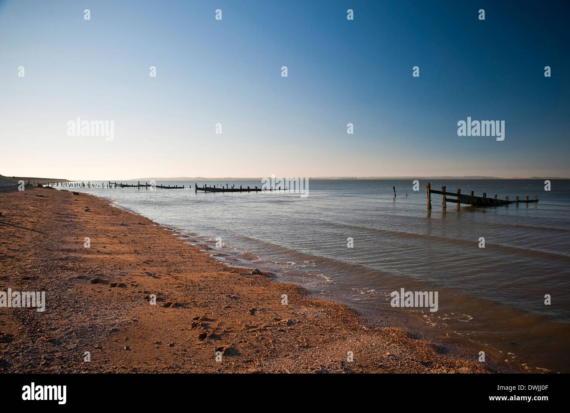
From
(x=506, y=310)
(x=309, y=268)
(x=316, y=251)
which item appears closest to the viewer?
(x=506, y=310)

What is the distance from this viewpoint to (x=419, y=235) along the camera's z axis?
18.7 m

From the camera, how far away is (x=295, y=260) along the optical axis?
12.7 m

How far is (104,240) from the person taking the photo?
13.5 meters

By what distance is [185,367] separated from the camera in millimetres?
4203

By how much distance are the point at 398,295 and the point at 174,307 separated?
21.7ft

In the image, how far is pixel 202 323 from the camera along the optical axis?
5770mm

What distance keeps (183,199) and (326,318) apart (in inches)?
2091

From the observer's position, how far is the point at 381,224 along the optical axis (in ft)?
76.7

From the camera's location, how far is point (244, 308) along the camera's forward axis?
689cm

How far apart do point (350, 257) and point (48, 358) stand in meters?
11.2

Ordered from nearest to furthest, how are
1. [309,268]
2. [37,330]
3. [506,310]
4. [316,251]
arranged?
[37,330] → [506,310] → [309,268] → [316,251]

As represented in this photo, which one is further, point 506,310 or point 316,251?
point 316,251

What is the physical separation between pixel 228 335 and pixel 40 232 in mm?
13108

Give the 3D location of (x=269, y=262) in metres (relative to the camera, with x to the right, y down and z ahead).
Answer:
(-0.69, 2.56, 12.29)

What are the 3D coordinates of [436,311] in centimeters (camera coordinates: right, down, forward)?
(423, 293, 753)

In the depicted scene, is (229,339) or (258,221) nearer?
(229,339)

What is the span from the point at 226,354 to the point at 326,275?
6.50 metres

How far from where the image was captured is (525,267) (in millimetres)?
11484

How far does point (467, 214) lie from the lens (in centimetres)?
3106

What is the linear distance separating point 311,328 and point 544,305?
23.5 feet

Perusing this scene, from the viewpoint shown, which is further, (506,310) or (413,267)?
(413,267)

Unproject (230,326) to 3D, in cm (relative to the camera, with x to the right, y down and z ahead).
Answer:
(-116, 259, 580)
